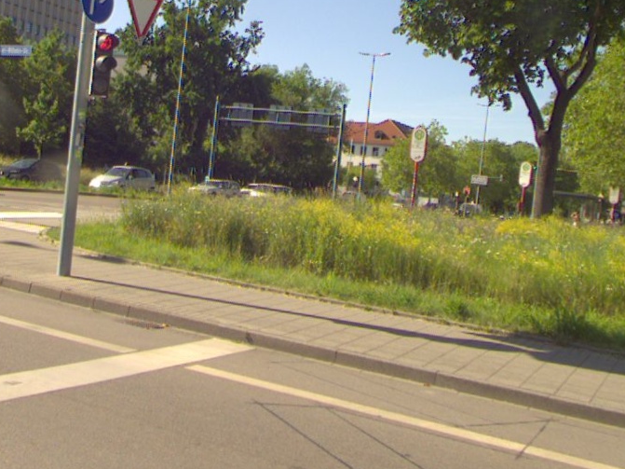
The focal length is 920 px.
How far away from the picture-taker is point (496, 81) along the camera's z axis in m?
26.2

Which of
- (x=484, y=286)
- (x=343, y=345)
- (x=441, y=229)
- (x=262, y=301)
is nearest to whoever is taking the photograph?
(x=343, y=345)

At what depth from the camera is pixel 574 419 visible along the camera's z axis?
8512 mm

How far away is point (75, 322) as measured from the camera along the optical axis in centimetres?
944

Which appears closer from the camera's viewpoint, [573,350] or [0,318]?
[0,318]

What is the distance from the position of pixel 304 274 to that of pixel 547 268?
11.3ft

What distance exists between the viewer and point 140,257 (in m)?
14.1

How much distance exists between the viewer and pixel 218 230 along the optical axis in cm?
1524

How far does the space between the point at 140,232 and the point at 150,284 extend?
393 cm

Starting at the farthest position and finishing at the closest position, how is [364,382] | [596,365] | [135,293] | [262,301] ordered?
[262,301], [135,293], [596,365], [364,382]

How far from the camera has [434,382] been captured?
9.01 m

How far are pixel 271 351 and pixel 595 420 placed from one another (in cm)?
305

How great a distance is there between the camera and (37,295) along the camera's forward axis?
35.8 feet

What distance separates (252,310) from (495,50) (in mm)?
15867

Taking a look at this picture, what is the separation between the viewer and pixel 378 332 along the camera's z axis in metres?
10.8

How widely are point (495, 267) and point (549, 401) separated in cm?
550

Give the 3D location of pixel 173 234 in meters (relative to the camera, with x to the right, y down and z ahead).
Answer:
(-2.40, 0.00, 15.65)

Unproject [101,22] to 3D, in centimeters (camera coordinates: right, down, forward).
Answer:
(-278, -268, 1176)

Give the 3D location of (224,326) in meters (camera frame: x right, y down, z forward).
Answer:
(-0.97, 0.95, 9.93)

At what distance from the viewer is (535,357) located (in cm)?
1053

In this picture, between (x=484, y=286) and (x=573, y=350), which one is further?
(x=484, y=286)

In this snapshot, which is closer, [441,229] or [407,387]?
[407,387]

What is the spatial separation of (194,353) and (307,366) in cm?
111
